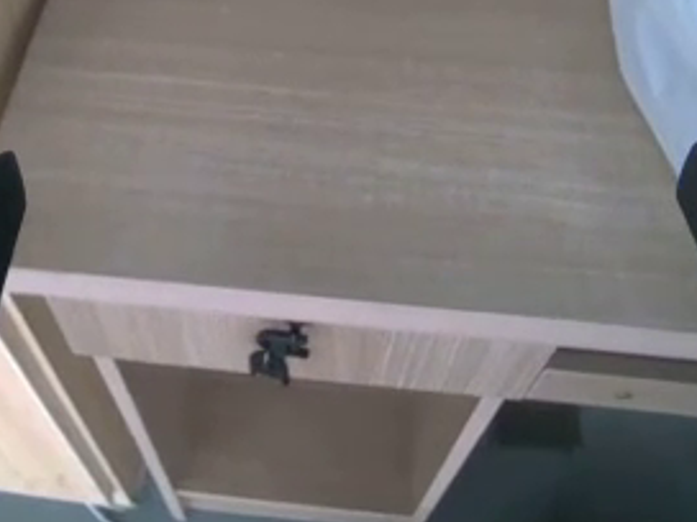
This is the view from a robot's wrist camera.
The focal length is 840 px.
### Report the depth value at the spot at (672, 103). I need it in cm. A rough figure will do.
Approximately 44 cm

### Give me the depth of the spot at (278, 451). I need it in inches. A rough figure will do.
Approximately 37 in

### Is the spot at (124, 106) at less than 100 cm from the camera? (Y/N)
Y

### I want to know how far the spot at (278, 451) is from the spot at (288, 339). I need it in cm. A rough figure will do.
Approximately 53 cm

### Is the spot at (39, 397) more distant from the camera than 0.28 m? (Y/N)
Y

